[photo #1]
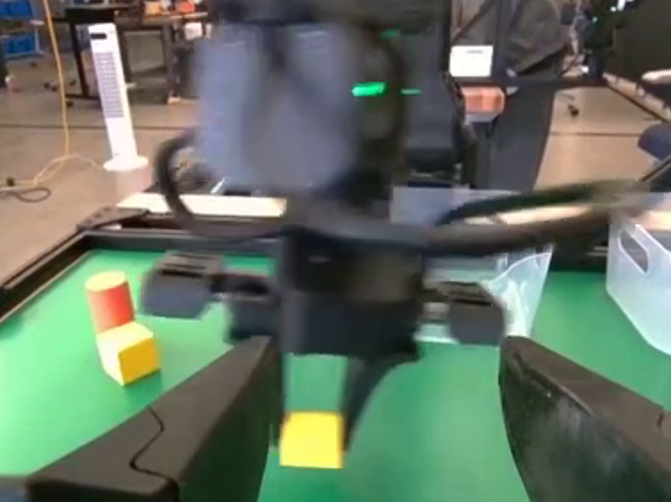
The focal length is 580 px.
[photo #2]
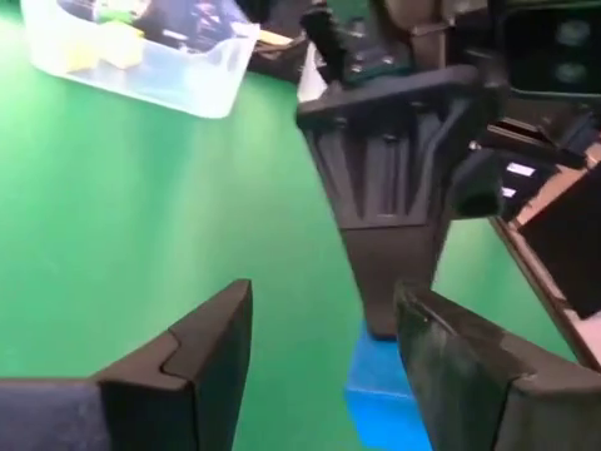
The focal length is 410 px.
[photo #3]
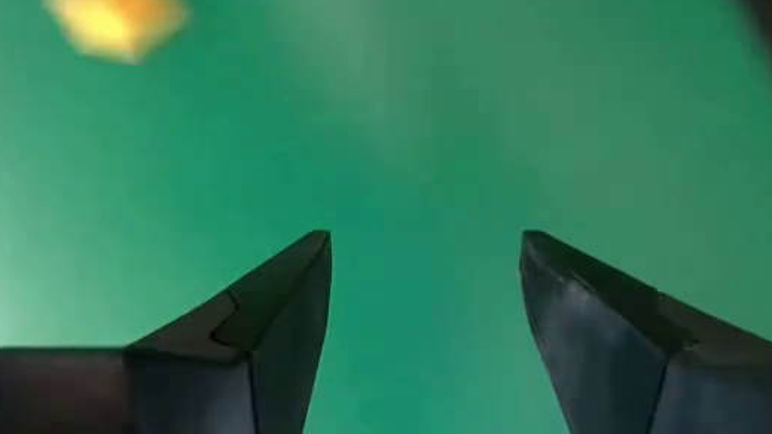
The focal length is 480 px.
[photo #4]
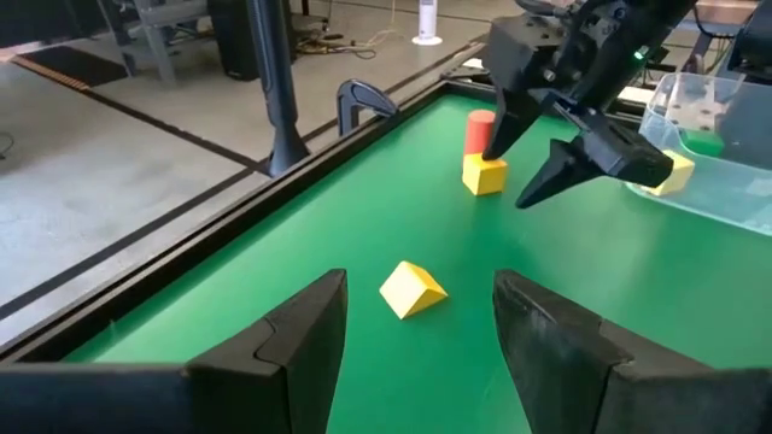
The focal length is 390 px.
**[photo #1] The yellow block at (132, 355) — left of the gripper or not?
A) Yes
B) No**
A)

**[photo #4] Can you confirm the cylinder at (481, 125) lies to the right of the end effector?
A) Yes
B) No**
A)

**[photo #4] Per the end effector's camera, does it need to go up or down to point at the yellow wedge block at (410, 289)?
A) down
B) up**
A)

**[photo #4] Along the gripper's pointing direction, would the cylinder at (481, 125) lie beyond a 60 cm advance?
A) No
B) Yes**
A)

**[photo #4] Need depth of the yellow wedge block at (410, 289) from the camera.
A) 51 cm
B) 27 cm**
B)

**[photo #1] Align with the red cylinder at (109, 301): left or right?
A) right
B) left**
B)

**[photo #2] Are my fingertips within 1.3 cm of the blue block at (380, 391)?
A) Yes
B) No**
B)

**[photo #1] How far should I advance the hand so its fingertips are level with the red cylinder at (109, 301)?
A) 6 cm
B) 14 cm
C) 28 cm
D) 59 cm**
C)

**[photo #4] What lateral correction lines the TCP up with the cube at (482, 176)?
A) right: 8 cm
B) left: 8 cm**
A)

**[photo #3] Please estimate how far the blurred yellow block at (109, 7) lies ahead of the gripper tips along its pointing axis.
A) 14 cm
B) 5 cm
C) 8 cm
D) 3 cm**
A)

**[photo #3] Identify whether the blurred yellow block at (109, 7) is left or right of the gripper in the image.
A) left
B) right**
A)

